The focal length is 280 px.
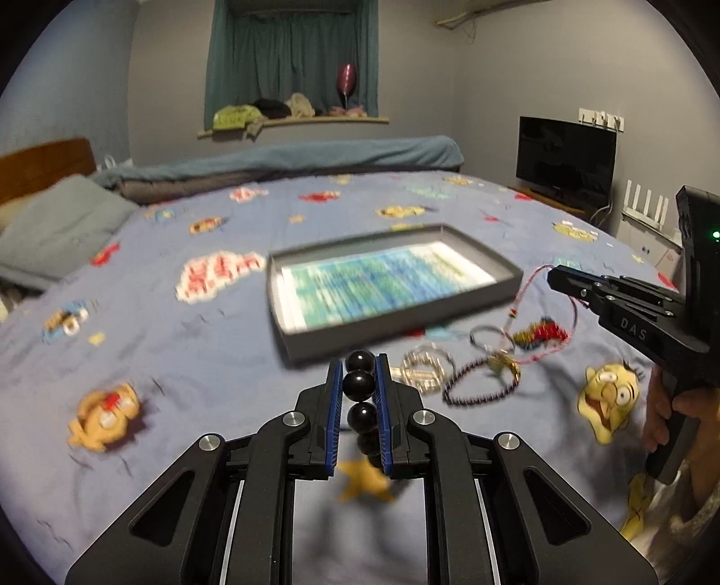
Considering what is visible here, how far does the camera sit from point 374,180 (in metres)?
0.988

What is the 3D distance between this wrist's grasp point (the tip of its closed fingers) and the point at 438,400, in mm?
108

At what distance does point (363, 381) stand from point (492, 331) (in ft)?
0.673

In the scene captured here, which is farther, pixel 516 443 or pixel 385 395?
pixel 385 395

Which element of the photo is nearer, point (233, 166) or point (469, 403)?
point (469, 403)

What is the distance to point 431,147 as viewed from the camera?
1.172m

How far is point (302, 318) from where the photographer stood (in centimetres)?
30.1

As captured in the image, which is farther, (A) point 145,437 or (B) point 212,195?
(B) point 212,195

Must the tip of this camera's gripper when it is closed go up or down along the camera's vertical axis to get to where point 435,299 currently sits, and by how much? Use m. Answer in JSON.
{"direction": "up", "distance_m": 0.033}

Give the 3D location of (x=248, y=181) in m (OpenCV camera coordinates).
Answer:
(-0.464, -0.485, 1.021)

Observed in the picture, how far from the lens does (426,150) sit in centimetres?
116.8

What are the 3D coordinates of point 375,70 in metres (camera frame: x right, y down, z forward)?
(0.136, -1.944, 1.794)

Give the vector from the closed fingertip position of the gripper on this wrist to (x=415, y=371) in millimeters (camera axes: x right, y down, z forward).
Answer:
(49, 30, 103)

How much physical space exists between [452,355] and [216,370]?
225 millimetres

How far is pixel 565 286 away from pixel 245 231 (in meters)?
0.579

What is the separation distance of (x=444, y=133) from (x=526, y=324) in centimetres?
262.0

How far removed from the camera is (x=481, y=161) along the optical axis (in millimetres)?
1952

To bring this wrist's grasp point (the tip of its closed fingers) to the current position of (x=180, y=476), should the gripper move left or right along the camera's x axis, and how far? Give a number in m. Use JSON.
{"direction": "left", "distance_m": 0.043}

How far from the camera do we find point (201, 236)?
54.4 centimetres

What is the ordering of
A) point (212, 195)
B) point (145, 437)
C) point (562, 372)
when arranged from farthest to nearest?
point (212, 195)
point (562, 372)
point (145, 437)

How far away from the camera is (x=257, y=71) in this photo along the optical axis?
6.241 feet

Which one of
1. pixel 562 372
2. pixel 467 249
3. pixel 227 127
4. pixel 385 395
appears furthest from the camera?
pixel 227 127

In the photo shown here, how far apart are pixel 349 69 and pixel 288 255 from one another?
2727mm

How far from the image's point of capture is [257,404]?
0.672 ft

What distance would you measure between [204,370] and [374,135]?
7.954 feet

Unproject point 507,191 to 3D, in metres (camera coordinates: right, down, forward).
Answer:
(0.559, -0.402, 0.888)

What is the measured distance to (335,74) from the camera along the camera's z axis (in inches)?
84.30
